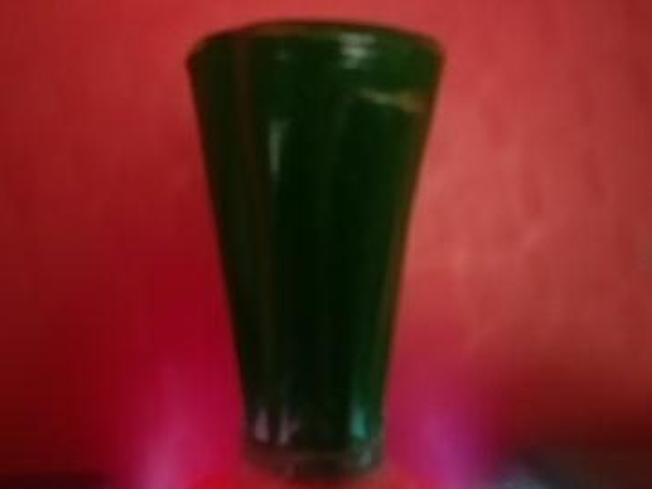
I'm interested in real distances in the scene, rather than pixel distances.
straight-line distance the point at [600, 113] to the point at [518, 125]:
0.4 in
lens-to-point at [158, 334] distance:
2.6 in
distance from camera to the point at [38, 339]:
2.5 in
